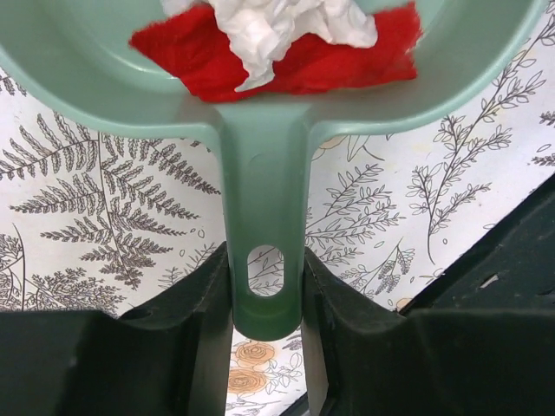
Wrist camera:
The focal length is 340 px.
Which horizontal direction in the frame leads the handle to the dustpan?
Left.

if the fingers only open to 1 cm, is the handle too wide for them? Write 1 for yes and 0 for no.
1

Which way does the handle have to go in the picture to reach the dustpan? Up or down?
Up.

